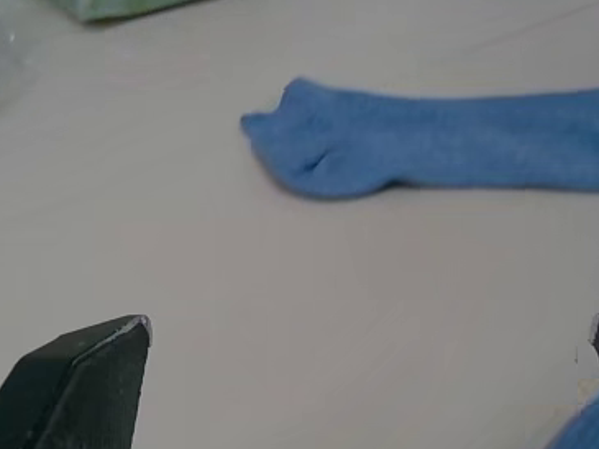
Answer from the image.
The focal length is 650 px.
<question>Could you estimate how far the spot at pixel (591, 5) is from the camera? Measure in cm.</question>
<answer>Estimated at 44.6 cm.</answer>
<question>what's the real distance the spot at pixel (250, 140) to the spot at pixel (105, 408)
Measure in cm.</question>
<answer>Just about 25.4 cm.</answer>
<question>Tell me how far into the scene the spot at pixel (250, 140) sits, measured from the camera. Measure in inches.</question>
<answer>Estimated at 12.8 in.</answer>
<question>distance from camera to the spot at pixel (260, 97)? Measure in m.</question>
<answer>Maybe 0.365 m.</answer>
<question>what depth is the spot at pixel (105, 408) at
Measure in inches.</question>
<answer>3.1 in, roughly.</answer>
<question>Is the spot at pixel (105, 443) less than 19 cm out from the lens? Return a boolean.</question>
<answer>true</answer>
